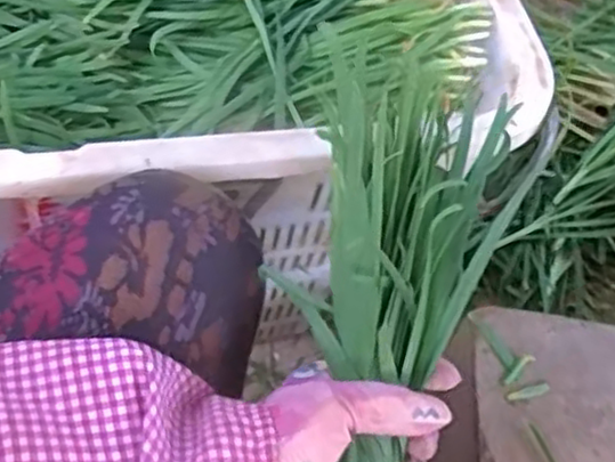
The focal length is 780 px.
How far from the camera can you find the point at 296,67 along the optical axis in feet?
1.768

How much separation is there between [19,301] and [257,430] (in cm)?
13.2

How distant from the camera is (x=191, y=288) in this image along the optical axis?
15.43 inches

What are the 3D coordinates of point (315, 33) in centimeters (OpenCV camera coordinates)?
(0.5, -14.3, 55.9)

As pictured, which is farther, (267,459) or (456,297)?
(456,297)

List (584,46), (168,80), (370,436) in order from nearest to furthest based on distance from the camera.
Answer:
(370,436)
(168,80)
(584,46)

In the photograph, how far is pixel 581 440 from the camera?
55.6 cm

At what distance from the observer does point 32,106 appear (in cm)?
49.0

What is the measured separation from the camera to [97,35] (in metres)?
0.529

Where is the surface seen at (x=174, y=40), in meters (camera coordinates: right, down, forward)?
(-0.097, -0.138, 0.550)

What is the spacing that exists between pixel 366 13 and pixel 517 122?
0.459ft

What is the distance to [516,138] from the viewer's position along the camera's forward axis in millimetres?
514

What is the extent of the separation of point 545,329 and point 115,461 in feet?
1.220

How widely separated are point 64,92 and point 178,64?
3.40 inches

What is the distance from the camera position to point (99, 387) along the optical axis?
34.6cm

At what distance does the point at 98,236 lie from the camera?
0.391 meters

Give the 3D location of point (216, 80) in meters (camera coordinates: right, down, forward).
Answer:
(-0.064, -0.106, 0.537)

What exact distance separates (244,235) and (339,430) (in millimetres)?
114

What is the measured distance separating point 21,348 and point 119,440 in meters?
0.063

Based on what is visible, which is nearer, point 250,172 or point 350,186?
point 350,186

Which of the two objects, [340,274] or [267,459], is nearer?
[267,459]

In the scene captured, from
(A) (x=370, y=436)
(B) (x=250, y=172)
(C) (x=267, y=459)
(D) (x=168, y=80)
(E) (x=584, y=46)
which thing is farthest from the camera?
(E) (x=584, y=46)

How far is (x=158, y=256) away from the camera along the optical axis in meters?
0.386
